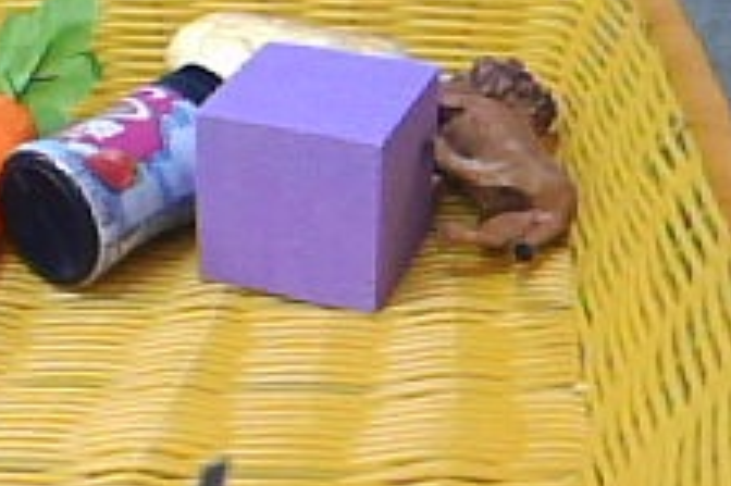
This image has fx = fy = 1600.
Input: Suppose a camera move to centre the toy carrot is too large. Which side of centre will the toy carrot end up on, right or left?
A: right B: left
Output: A
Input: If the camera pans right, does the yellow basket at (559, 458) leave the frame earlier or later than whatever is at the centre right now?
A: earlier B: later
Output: B
